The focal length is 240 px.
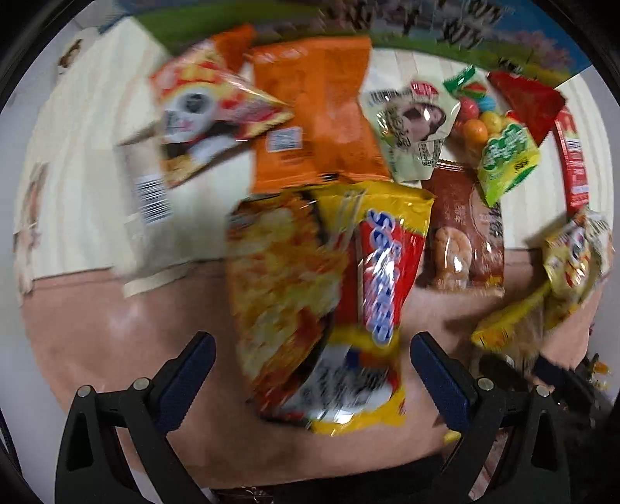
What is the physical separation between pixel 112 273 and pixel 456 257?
34.0 centimetres

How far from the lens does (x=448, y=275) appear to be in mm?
185

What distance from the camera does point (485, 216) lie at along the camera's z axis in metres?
0.178

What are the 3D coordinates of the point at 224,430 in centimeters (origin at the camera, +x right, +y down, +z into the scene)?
(-10.9, 20.3, 22.3)

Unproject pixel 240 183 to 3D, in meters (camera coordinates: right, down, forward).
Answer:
(-0.063, -0.069, 0.190)

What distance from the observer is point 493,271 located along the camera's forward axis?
0.585 ft

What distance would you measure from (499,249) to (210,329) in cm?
29.0

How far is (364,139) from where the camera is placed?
0.580 feet

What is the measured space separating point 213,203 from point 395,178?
0.158 metres

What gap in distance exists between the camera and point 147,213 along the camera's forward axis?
18.6cm

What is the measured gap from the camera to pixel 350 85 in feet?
0.556

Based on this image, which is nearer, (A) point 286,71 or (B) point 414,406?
(A) point 286,71

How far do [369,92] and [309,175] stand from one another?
104 mm

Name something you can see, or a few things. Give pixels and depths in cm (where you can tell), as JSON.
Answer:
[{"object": "yellow-red chip bag", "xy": [372, 271]}, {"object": "brown packet", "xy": [465, 233]}, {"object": "table", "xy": [97, 330]}, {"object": "orange bag", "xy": [314, 113], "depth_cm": 17.2}]

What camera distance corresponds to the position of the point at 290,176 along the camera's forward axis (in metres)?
0.183

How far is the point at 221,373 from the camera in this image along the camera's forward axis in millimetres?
215

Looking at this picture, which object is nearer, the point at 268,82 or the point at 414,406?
the point at 268,82
